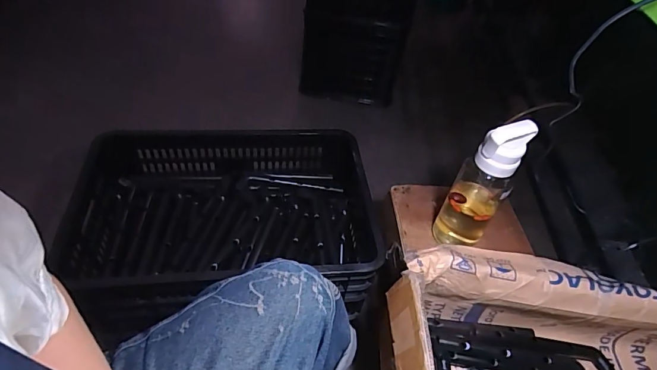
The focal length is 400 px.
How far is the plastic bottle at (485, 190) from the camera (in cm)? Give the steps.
Edges: (521, 120), (458, 245)
Actual size: about 24.9 cm
Size in pixels = sqrt((521 - 458)^2 + (245 - 120)^2) = 140 px
Distance = focal length * actual size / size in pixels = 400 * 24.9 / 140 = 71.1 cm
